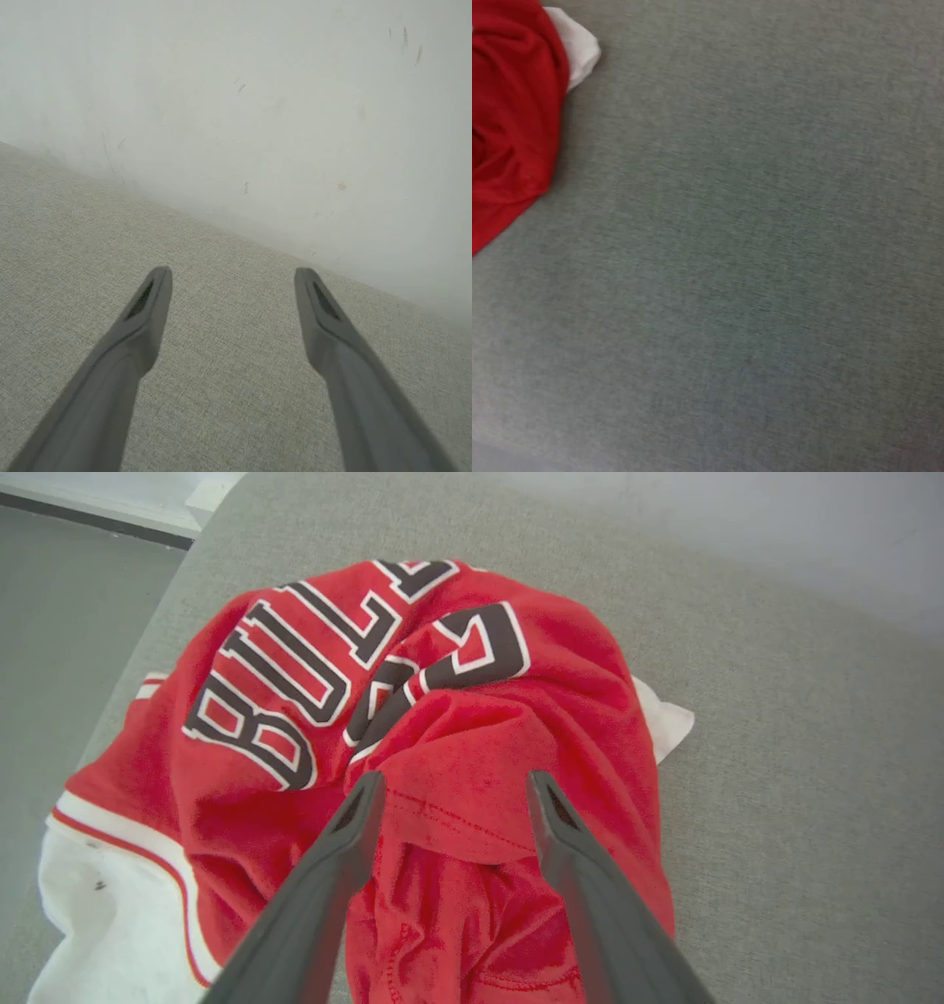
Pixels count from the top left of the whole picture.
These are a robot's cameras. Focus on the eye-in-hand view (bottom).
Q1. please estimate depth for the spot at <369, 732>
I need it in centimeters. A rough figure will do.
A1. The spot at <369, 732> is at a depth of 15 centimeters.

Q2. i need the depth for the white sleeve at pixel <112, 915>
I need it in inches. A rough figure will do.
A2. The depth of the white sleeve at pixel <112, 915> is 6 inches.

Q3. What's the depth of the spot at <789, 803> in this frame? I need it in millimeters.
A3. The spot at <789, 803> lies at roughly 194 millimeters from the camera.

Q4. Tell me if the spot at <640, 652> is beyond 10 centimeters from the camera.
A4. yep

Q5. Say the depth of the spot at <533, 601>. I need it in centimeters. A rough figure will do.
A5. The range from the camera to the spot at <533, 601> is 16 centimeters.

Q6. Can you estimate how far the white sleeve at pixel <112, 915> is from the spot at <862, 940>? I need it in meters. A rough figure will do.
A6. The direct distance between the spot at <862, 940> and the white sleeve at pixel <112, 915> works out to 0.37 meters.

